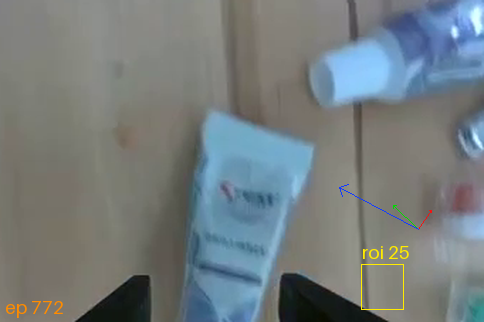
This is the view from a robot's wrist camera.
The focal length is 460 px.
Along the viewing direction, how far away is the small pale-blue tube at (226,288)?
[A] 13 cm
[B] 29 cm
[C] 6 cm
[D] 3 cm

[A] 13 cm

